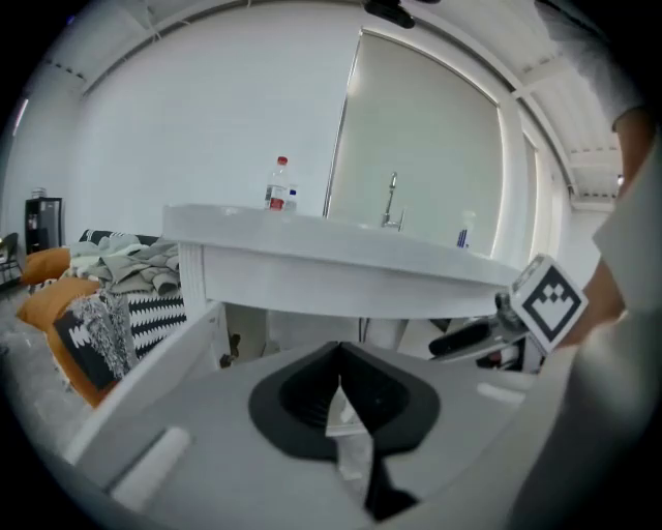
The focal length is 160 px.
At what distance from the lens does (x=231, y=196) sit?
56.8 cm

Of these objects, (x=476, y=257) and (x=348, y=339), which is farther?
(x=348, y=339)

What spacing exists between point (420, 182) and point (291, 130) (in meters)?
0.768

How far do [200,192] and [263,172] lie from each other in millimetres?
314

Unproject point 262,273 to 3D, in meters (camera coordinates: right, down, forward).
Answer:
(-0.094, 0.013, 0.198)

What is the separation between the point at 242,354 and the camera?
0.339 metres

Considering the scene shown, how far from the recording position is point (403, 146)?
751mm

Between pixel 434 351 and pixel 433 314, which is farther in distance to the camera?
pixel 433 314

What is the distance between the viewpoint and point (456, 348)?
0.178 m

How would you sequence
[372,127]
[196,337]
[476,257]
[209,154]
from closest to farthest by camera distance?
[196,337] → [476,257] → [209,154] → [372,127]

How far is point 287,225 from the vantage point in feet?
0.544

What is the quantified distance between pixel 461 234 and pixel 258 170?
961 mm

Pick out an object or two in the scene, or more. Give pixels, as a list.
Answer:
- water bottle (277,187)

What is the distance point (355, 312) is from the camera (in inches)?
9.31

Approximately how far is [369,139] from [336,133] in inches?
11.23

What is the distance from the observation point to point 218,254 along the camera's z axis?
181mm

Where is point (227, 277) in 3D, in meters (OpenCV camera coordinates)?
(-0.148, 0.019, 0.195)

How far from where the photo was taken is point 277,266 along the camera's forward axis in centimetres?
19.7
